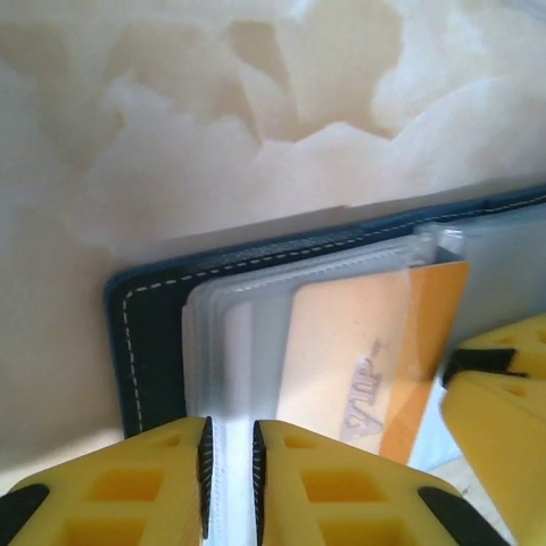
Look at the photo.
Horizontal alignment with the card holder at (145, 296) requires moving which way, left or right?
left
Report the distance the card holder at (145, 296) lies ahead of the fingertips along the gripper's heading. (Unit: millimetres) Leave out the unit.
6
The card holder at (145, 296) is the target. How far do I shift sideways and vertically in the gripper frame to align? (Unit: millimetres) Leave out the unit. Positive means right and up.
-17, 31
